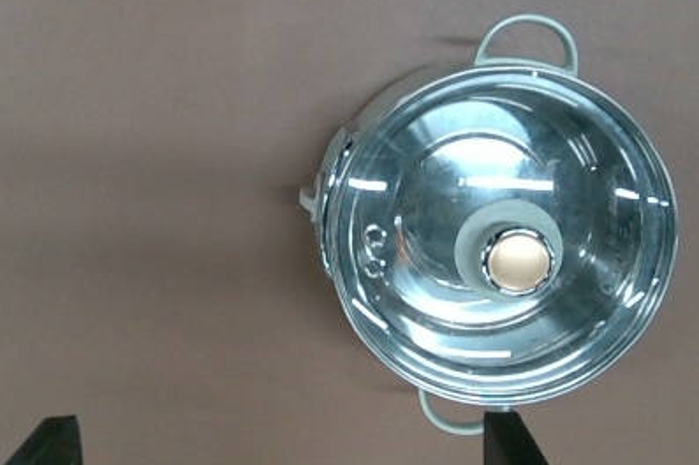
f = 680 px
Please estimate how far the pot at x=490, y=208 lies ahead of the gripper tips along its pointing axis. I need it in inches. Number only. -> 10.9
how much left or right till im lined up with the pot at x=490, y=208
I need it in inches. -> right 4.6
In the wrist cam view, is the pot at x=490, y=208 up or down from where the gripper points, and by how much in inches? -> up 0.3
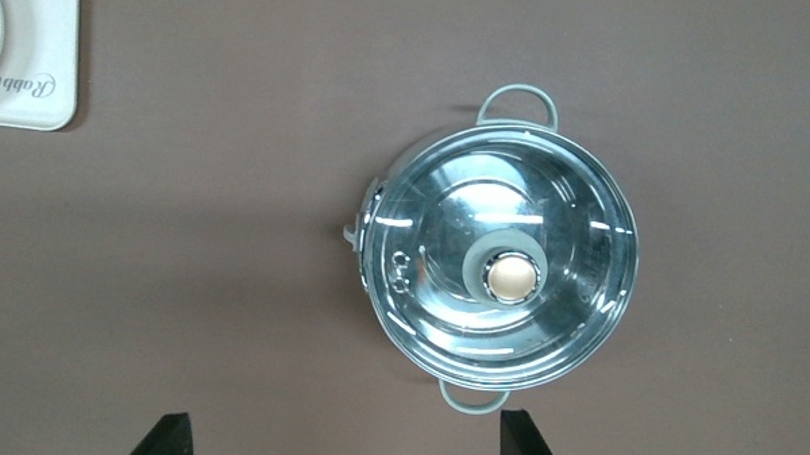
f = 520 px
Please estimate how far the pot lid at x=500, y=242 lies ahead of the gripper tips along its pointing axis. I need it in inches. Number only. -> 10.4
how much left or right till im lined up with the pot lid at x=500, y=242
I need it in inches. -> right 4.3
In the wrist cam view, is the pot lid at x=500, y=242 up or down from where the gripper points, and by how much in inches? -> up 0.8
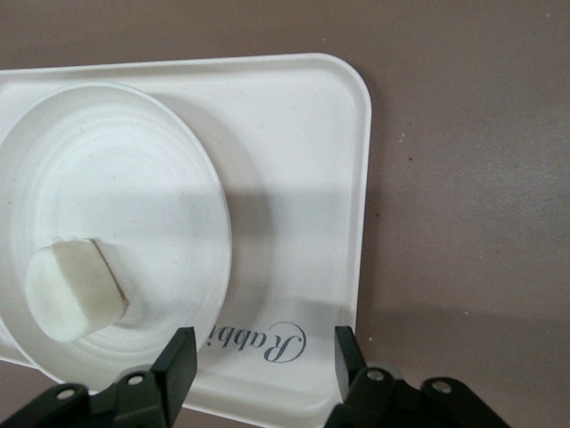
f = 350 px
Please estimate how far the tray at x=280, y=122 lies ahead of the gripper tips along its pointing axis. I need it in inches. Number only. -> 2.2
how much left or right till im lined up with the plate at x=101, y=165
I need it in inches. -> left 4.8
In the wrist cam view, is the plate at x=101, y=165 up or down from where the gripper points, and by how much in inches? -> up 3.4
